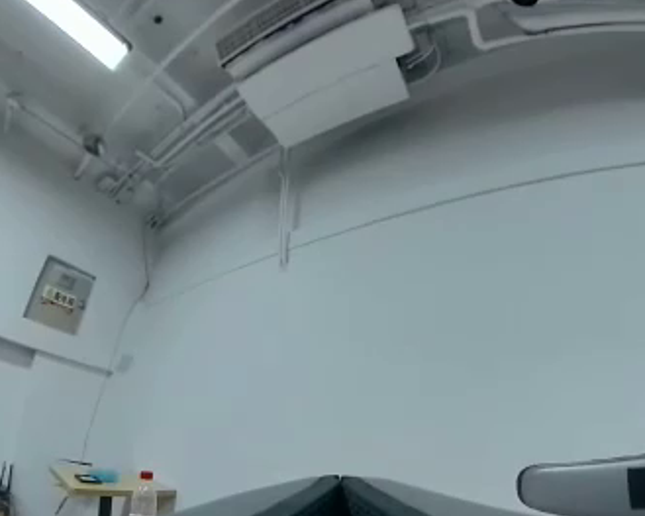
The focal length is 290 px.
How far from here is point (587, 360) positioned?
28.41 inches

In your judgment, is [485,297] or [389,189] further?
[389,189]

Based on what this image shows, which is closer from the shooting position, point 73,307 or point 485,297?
point 485,297

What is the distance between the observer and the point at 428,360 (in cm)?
101.1

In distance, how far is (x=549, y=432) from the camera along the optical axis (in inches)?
26.18

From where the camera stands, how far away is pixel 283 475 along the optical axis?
3.373 ft

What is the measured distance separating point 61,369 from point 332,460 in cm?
231.9

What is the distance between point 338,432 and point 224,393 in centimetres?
74.2

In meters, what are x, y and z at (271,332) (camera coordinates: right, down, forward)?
(-0.270, 0.382, 1.499)

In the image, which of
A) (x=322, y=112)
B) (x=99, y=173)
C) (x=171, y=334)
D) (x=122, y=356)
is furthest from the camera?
(x=99, y=173)

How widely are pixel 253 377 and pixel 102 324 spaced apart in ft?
5.862

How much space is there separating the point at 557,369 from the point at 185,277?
246.0 centimetres

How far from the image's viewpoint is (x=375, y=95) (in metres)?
1.682

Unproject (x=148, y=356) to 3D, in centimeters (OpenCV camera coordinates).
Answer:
(-139.3, 71.3, 207.3)

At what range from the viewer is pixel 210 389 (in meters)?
1.524

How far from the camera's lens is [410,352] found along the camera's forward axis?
106.4 centimetres

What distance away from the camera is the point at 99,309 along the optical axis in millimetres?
2258

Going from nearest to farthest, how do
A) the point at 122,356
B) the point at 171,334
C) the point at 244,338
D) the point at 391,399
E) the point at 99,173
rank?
the point at 391,399 → the point at 244,338 → the point at 171,334 → the point at 122,356 → the point at 99,173

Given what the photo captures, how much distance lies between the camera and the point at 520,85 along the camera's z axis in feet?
5.227

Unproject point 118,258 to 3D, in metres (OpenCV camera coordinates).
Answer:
(-1.911, -0.078, 2.550)

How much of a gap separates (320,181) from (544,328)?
1.584 metres

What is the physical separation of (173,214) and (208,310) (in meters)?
1.483

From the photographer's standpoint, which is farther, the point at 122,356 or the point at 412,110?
the point at 122,356
